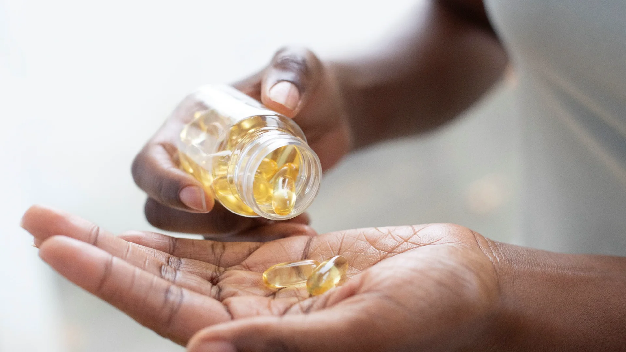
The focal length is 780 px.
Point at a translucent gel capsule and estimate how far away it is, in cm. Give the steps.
Location: (289, 273)
Endpoints: (263, 280), (319, 264)
Size in pixels = √((319 − 263)² + (280 − 264)²) = 58 px
Actual size ≈ 2.2 cm
Distance from the camera = focal length × actual size / size in pixels = 780 × 2.2 / 58 = 29.6 cm
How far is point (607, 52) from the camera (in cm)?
30.8
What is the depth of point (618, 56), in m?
0.303
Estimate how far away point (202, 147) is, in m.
0.337
